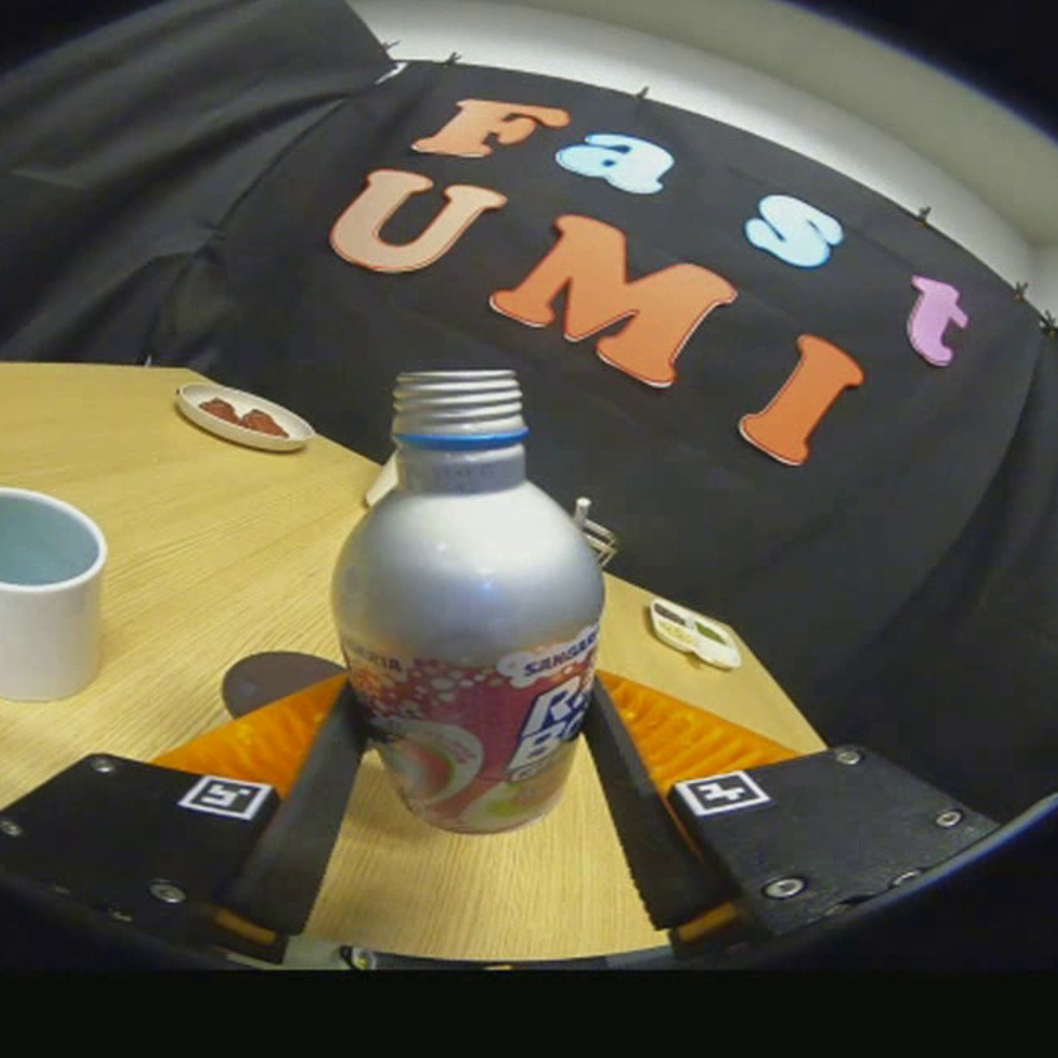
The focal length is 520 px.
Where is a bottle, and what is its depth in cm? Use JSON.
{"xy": [468, 605], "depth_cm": 10.1}
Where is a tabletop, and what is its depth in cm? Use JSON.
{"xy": [186, 541], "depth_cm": 38.7}
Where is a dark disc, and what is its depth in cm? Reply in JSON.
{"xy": [267, 678], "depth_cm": 27.8}
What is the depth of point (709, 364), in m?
0.854
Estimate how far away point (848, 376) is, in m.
0.776
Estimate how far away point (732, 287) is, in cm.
82.5
